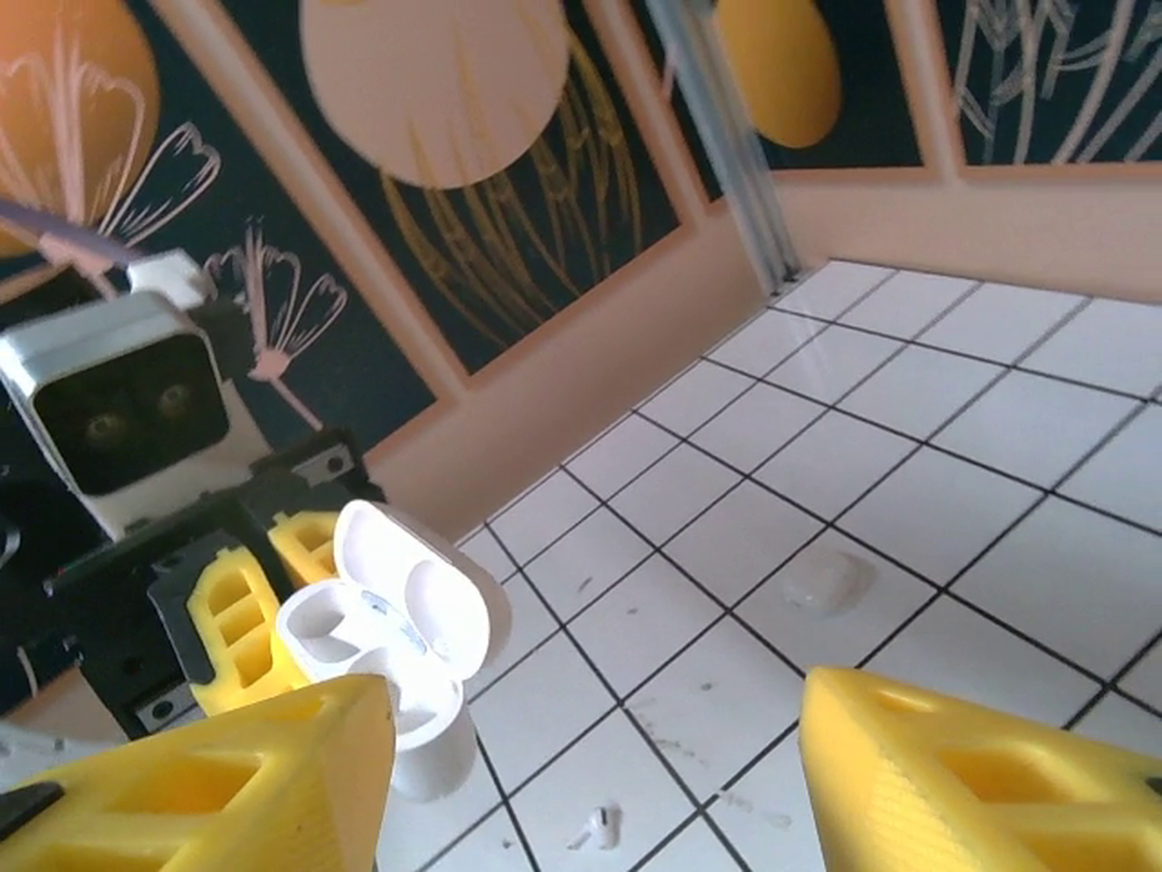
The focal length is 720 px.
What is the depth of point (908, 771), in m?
0.064
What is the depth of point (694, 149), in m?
0.819
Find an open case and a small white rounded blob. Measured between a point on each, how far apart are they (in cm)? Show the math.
Open case: at (384, 636), depth ≈ 16.1 cm
Small white rounded blob: at (827, 582), depth ≈ 48.8 cm
Gap across the image ≈ 21.9 cm
Depth gap = 48.8 − 16.1 = 32.7 cm
Straight-line distance = √(gap across the image² + depth gap²) = √(21.9² + 32.7²) = 39.4 cm
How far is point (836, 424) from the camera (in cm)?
61.2
